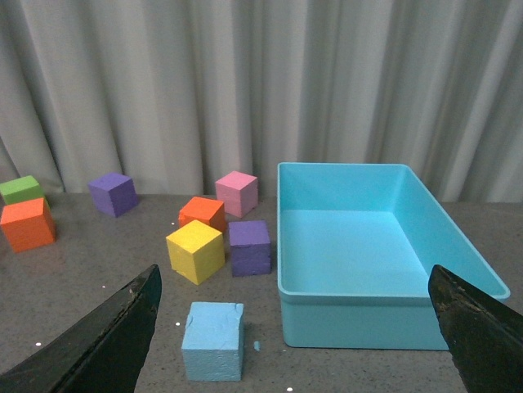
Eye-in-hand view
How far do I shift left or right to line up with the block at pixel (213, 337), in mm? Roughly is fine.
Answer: 59 mm left.
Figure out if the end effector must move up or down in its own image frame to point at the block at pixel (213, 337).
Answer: Go down to aim at the block at pixel (213, 337).
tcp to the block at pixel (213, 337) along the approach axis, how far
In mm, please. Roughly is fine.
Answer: Something like 147 mm.
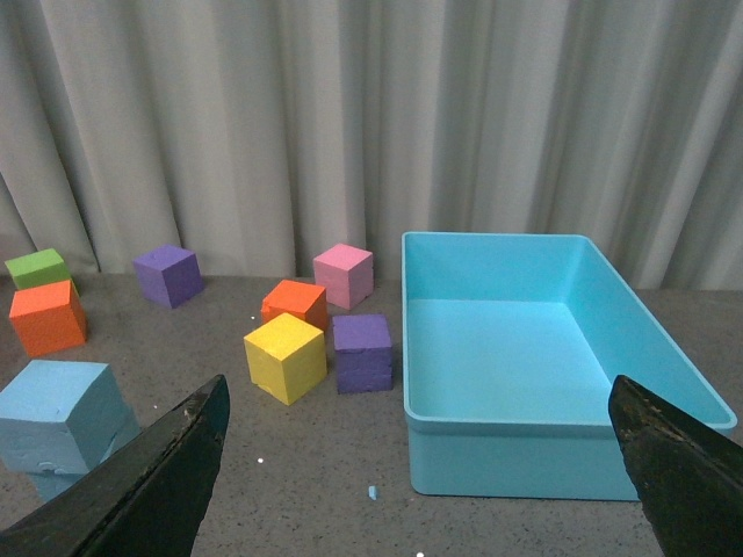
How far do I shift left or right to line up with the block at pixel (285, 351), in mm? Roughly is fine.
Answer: 94 mm left.
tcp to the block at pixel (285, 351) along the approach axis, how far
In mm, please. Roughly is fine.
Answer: Something like 284 mm.
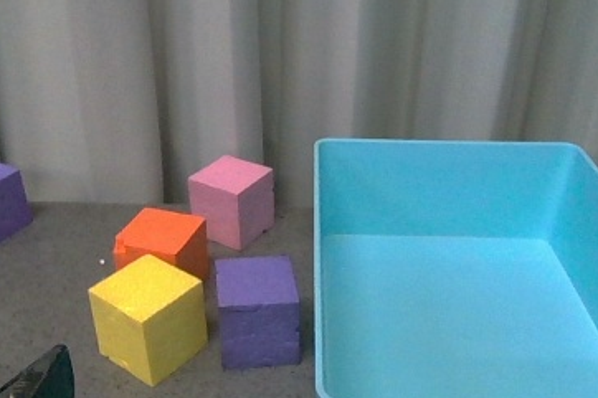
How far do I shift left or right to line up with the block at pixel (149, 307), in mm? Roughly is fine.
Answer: 96 mm left.
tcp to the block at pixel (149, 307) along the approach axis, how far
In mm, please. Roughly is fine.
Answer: Something like 284 mm.
